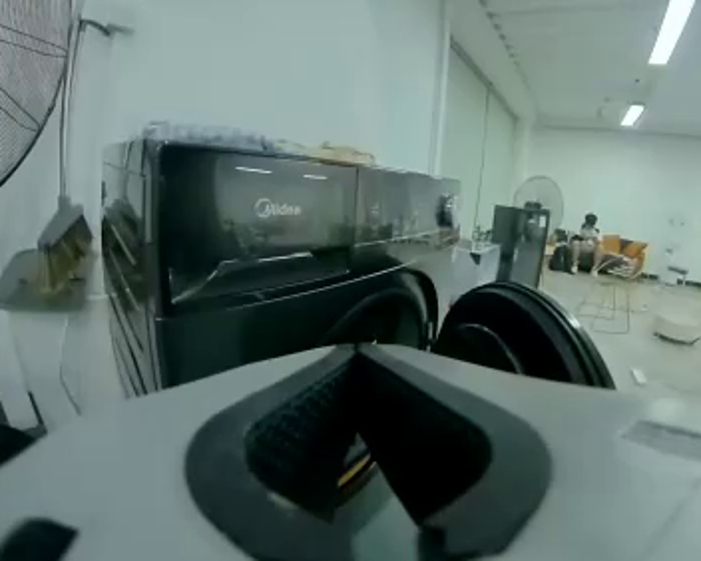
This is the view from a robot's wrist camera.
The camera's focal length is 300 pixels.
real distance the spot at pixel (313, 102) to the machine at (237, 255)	113 cm
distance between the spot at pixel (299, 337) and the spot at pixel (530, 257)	283 cm
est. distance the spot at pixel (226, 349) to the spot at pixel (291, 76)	112 cm
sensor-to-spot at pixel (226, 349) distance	26 cm
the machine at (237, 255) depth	24 cm
